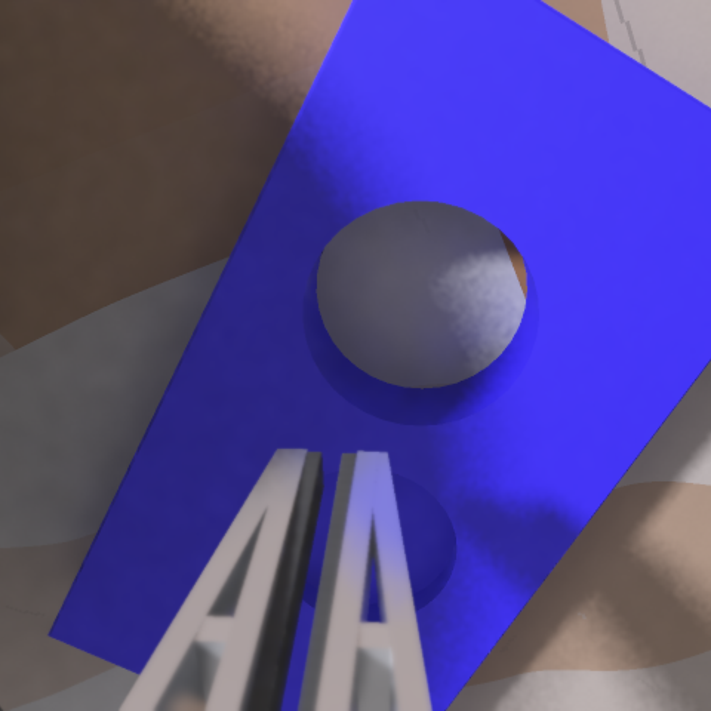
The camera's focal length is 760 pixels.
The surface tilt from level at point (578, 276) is 0 deg.
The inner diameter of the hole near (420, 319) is 3.4cm.
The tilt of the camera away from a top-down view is 22 deg.
